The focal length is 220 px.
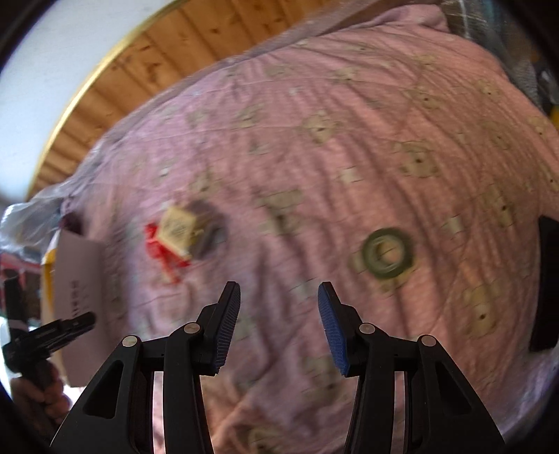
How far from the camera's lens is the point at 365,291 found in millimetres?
185

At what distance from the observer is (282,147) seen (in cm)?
26.4

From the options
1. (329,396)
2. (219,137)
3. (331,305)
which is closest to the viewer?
(331,305)

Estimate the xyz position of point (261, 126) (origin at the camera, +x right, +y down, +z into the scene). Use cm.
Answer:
(-2.3, -15.4, 28.9)

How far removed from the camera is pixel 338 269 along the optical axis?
20.1 cm

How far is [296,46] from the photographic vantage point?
0.340 metres

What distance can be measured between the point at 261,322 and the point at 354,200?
0.526 feet

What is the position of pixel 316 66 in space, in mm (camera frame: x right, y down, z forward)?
(70, -294, 297)

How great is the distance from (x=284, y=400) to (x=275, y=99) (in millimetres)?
408

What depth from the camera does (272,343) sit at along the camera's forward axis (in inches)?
7.87

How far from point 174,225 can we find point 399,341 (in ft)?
0.872

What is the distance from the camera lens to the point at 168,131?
382 mm

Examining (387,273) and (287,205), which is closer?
(387,273)

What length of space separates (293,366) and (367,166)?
0.743 feet

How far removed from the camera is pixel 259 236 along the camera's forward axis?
239 millimetres

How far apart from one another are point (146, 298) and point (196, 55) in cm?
50.4

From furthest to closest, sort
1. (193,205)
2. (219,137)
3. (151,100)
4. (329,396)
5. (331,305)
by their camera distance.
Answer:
1. (151,100)
2. (219,137)
3. (193,205)
4. (329,396)
5. (331,305)

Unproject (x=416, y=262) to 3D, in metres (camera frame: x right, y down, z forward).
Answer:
(0.134, 0.030, 0.174)

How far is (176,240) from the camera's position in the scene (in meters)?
0.250

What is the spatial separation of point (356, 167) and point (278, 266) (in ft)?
0.454

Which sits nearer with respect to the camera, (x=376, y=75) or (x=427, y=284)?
(x=427, y=284)

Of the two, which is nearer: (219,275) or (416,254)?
(416,254)

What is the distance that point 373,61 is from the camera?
26.0 cm
